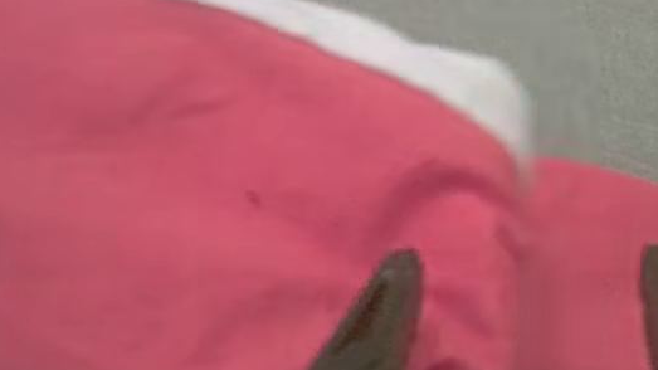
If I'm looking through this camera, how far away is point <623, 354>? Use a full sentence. The image puts point <623, 354> at a depth of 15.2 centimeters.
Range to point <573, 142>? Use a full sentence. From the lens, point <573, 142> is about 22.3 centimeters away.
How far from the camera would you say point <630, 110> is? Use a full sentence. Point <630, 110> sits 23.8 centimeters from the camera.
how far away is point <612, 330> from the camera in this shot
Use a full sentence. Looking through the camera, point <612, 330> is about 15.7 centimeters away.
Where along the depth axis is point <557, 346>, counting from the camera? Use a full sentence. The image puts point <557, 346> at a depth of 15.5 centimeters.
